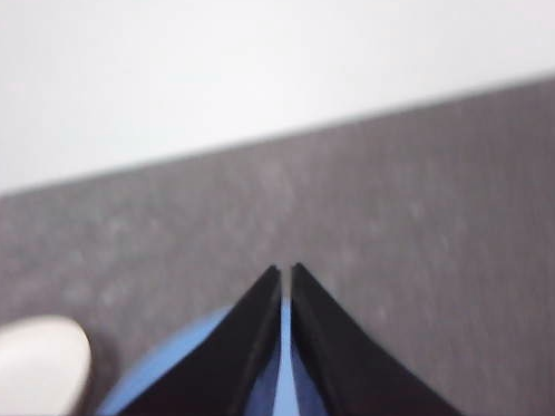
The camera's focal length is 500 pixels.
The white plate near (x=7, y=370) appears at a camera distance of 45.6 cm.
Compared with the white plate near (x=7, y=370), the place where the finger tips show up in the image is higher.
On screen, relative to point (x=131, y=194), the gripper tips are lower.
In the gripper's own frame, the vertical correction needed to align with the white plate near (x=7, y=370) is 26.9 cm down.
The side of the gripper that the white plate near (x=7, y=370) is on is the left.
